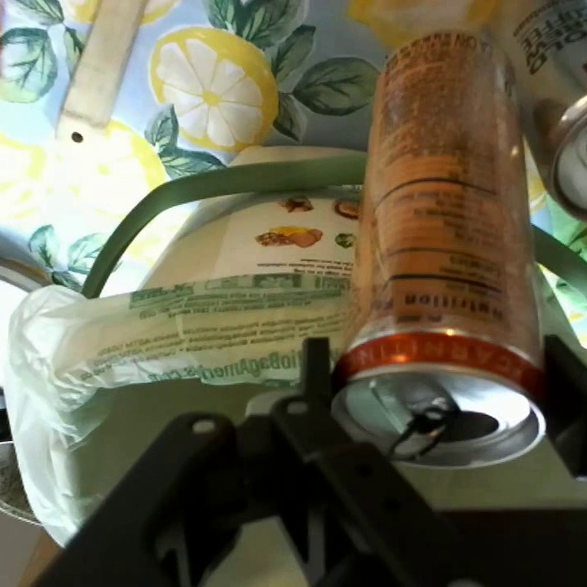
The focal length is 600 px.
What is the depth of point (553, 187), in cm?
22.0
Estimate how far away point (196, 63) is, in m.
0.35
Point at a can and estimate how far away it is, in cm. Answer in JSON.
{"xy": [439, 365], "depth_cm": 13.4}
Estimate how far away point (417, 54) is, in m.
0.20
